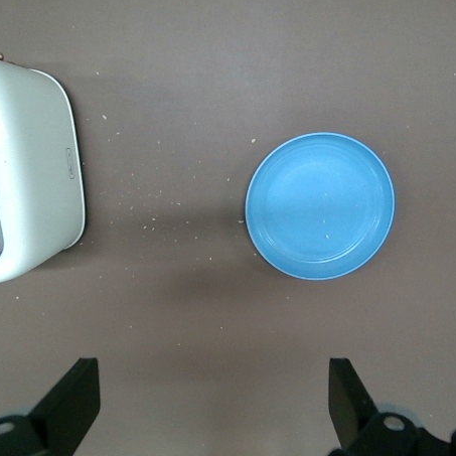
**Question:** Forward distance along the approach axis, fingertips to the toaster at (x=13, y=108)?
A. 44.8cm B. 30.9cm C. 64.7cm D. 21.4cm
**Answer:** D

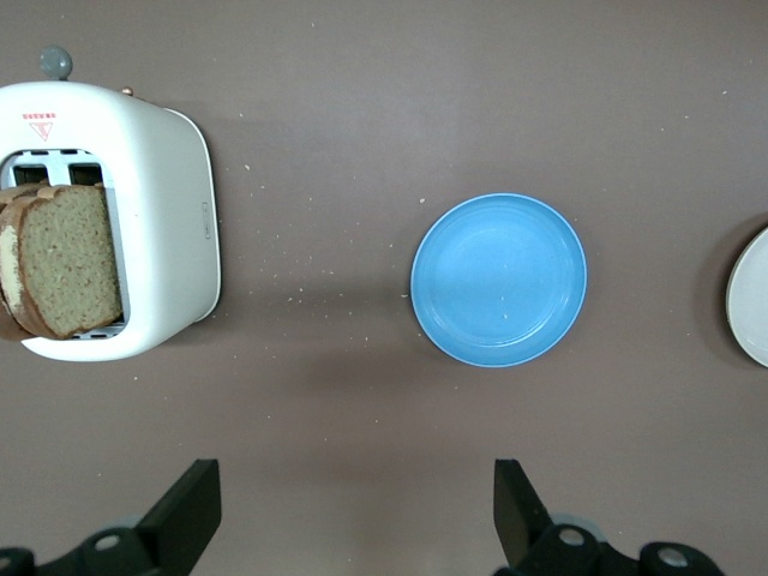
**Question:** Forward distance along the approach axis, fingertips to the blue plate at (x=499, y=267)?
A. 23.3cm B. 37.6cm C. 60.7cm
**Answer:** B

